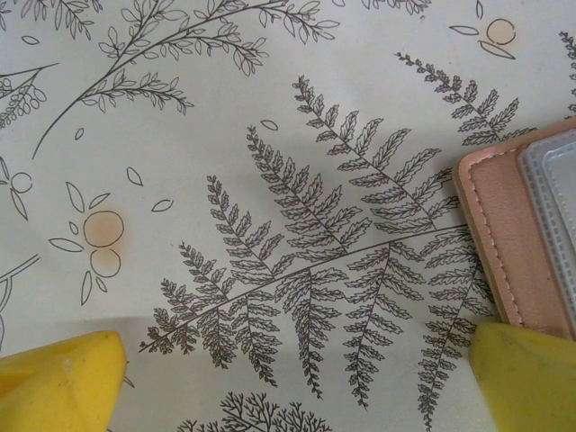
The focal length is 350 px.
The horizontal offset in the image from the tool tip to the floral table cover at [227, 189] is 0.8 inches to the left.
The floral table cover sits 4.0 inches from the camera.
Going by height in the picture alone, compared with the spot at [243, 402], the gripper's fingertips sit higher.
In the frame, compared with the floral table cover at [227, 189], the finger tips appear lower.
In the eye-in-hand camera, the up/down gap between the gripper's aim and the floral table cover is 1.4 inches up.
